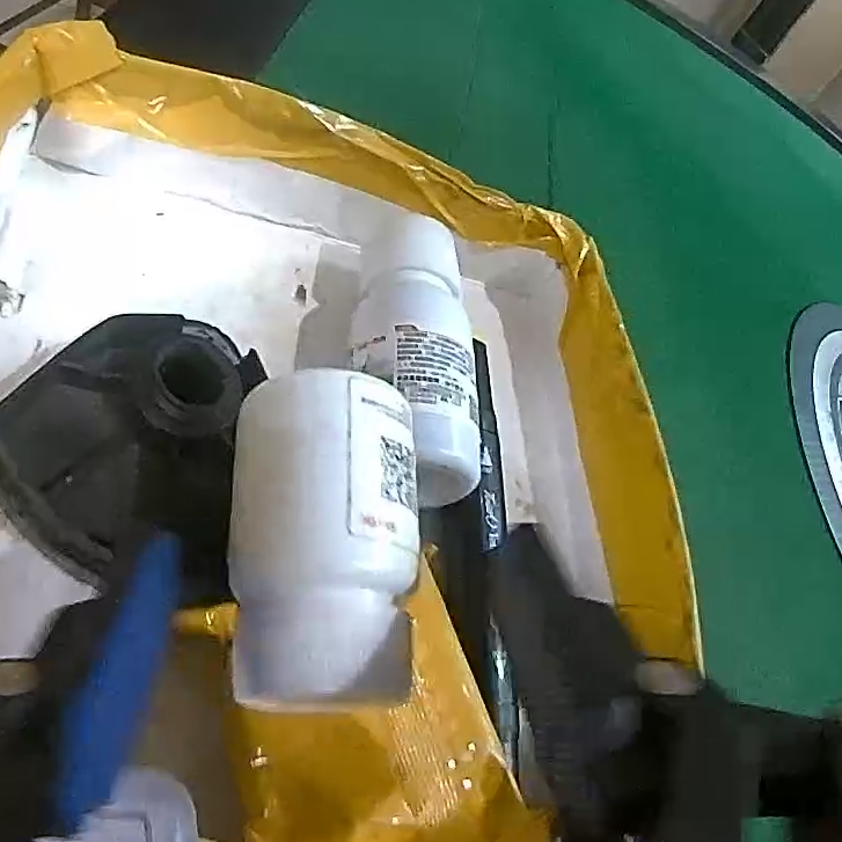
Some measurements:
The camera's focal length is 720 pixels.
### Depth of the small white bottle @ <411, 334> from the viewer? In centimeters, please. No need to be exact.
17 cm

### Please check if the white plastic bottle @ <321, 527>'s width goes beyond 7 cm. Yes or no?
No

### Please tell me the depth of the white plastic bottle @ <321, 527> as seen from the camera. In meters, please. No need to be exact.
0.11 m

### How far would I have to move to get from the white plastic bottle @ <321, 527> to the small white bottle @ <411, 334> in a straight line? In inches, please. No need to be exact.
3 in

